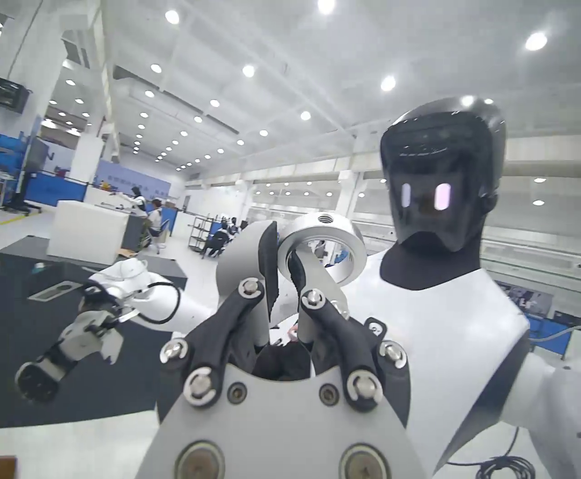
[request] How far away from the viewer does the point at [146, 298] sit in meters? A rough figure will do.
[reply] ~0.4 m.
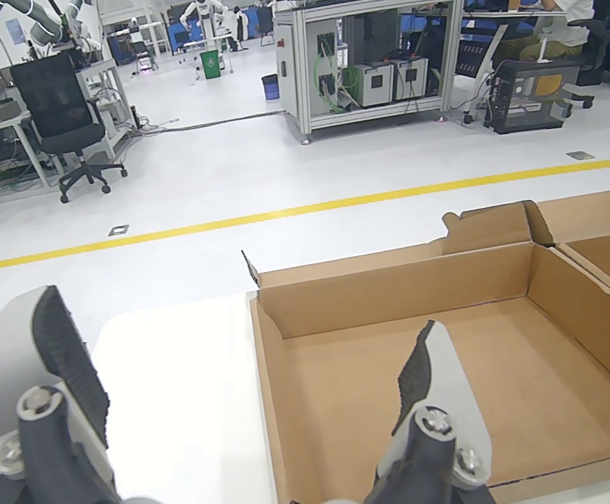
[request] How far away from the viewer does the point at [66, 324] sit in meters? A rough figure will do.
[reply] ~0.1 m.
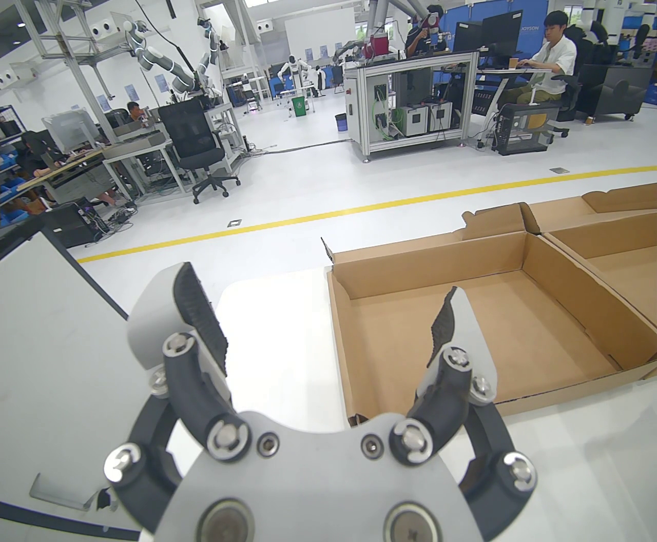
[request] How far away from the viewer does the point at [151, 86] sit in meters? A rough figure will do.
[reply] ~3.7 m.
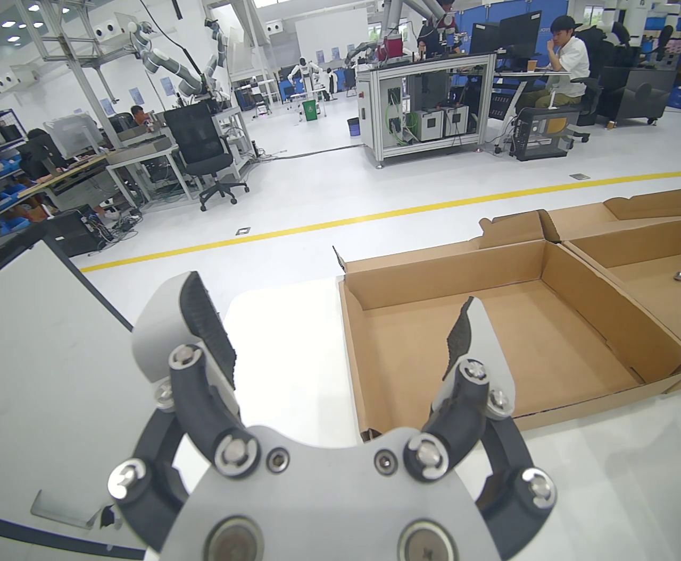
[request] How far away from the viewer does the point at [583, 35] sit in meters? A rough figure will do.
[reply] ~2.1 m.
